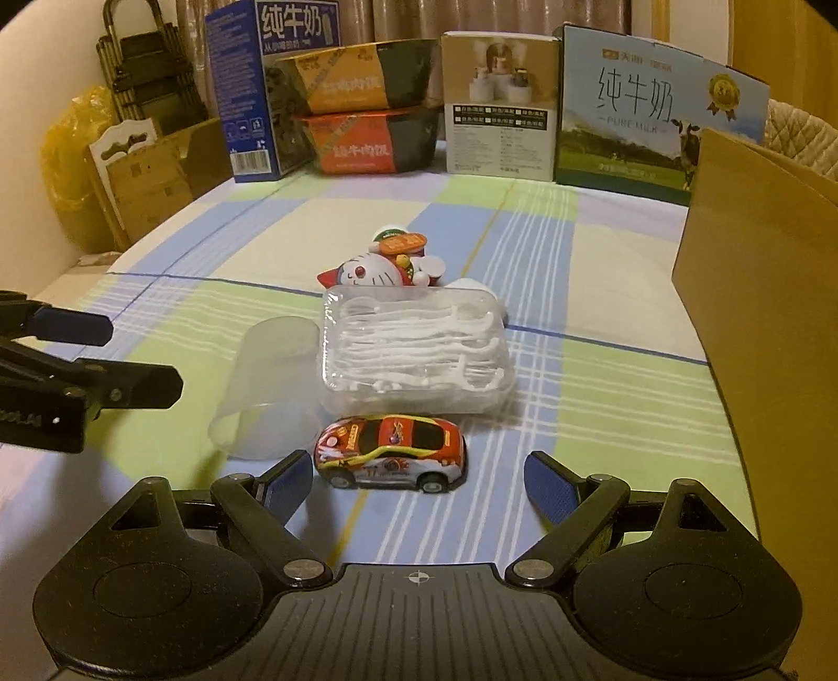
Before I go further, how long is the toy at pixel <397, 450>? Roughly is fine.
=> Approx. 6cm
Checking: how far is the cardboard box at pixel <737, 259> from my camera right now? Roughly is fine.
=> Approx. 15cm
Does the toy at pixel <397, 450> stretch wider than 4.3cm?
=> No
Guess how far the toy at pixel <397, 450> is from the lens. Roughly is fine.
=> Approx. 15cm
